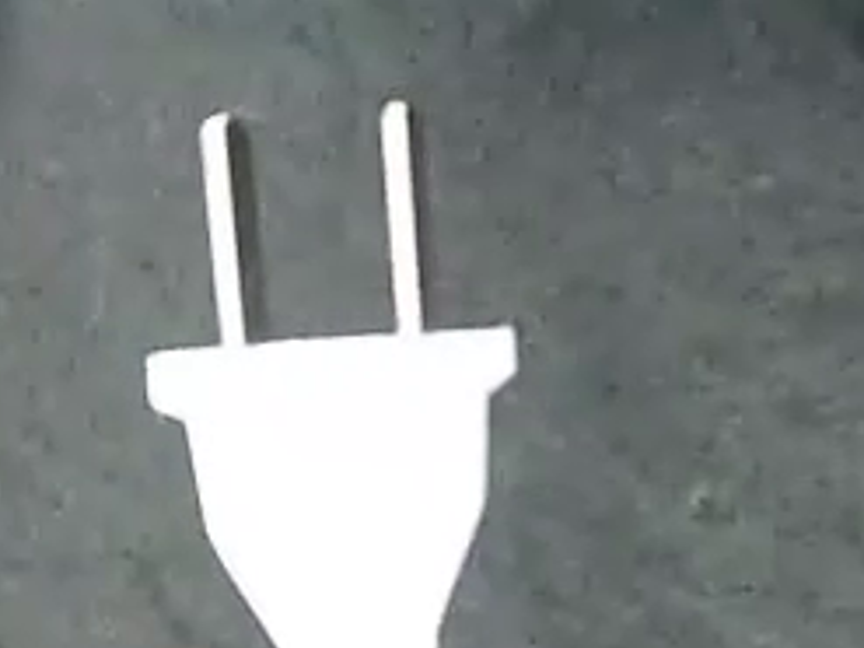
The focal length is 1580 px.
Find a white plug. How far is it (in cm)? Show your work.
Location: (337, 450)
Opposite edges: (195, 460), (482, 507)
Size in the image = sqrt((482 - 195)**2 + (507 - 460)**2) = 291 px
True size ~ 2.1 cm
Distance from the camera = focal length * true size / size in the image = 1580 * 2.1 / 291 = 11.4 cm
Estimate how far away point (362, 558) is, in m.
0.118
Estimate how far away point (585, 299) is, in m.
0.167
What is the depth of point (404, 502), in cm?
11.6
